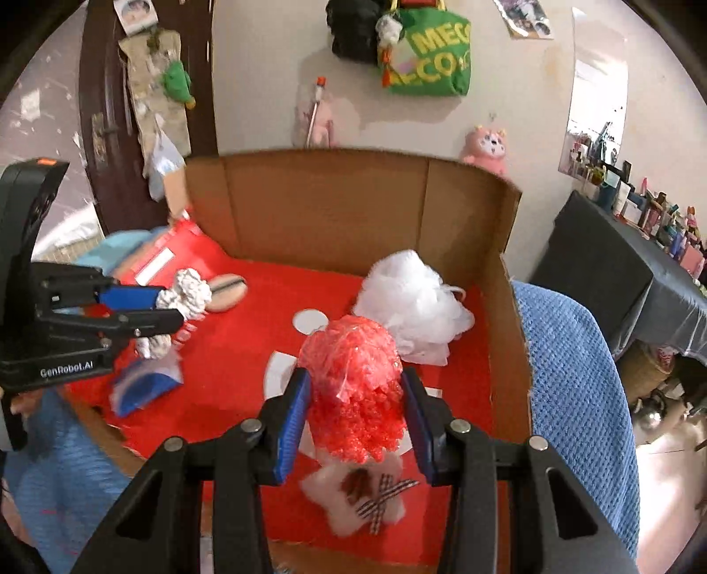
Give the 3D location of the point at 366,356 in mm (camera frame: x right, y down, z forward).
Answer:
(5, 19, 103)

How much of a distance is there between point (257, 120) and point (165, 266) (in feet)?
4.02

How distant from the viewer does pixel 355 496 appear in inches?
4.98

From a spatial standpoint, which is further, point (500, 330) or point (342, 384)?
point (500, 330)

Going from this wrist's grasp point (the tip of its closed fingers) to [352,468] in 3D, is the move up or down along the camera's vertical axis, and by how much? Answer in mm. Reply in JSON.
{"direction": "down", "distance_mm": 58}

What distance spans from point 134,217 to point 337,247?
1200mm

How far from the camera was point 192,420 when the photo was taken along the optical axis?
162 millimetres

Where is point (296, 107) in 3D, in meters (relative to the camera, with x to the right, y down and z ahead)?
(-0.262, -0.909, 0.974)

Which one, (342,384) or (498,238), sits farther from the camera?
(498,238)

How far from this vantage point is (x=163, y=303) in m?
0.17

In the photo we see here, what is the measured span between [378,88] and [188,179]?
3.173ft

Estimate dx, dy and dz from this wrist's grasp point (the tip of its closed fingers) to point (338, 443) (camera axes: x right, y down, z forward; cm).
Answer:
(-0.7, 1.9, -3.0)

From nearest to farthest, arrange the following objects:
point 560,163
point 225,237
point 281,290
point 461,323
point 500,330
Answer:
point 500,330 < point 461,323 < point 281,290 < point 225,237 < point 560,163

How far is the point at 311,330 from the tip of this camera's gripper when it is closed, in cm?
11.4

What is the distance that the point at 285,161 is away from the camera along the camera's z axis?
224 millimetres

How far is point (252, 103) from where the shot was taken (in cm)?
99.8

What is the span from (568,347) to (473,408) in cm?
16.1

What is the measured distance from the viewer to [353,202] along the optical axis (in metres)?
0.24

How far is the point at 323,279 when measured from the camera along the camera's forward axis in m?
0.29

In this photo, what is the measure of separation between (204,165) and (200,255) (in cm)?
10.9

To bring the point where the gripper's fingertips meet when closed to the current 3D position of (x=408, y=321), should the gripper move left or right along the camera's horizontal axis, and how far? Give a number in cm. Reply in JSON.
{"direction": "right", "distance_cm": 3.6}

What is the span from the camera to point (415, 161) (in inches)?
7.78

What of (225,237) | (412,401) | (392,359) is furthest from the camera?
(225,237)

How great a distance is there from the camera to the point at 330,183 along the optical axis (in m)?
0.23

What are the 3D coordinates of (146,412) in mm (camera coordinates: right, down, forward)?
(-167, 85, 159)

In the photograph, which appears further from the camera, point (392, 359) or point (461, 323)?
point (461, 323)

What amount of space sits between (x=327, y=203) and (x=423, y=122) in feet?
3.11
